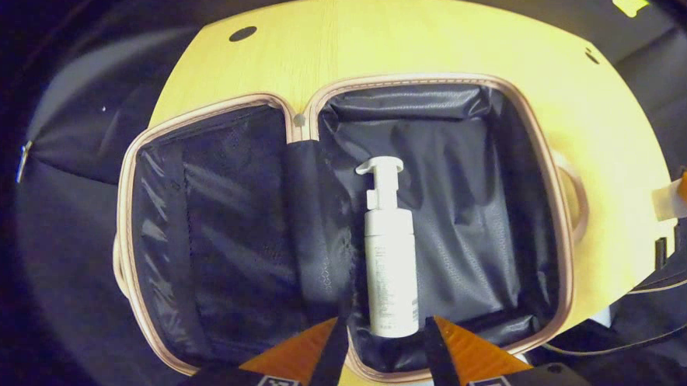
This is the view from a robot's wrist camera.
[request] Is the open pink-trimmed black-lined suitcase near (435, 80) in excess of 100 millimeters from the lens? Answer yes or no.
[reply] Yes.
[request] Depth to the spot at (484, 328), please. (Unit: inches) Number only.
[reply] 7.0
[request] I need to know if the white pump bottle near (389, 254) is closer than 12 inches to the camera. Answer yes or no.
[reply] Yes.
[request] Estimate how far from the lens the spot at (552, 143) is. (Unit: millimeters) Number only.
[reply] 266
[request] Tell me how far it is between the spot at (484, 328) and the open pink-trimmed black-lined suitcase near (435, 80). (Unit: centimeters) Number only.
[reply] 29.3
